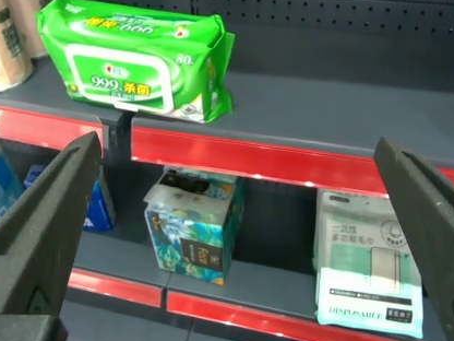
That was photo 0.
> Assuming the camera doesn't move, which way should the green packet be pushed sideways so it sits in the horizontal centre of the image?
Right.
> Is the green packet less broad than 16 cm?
Yes.
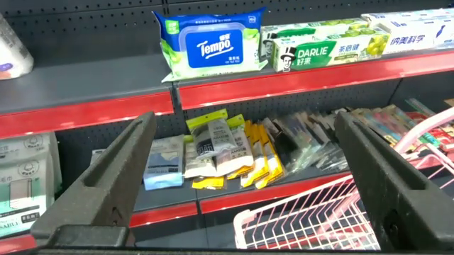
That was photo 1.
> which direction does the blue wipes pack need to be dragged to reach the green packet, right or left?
Right.
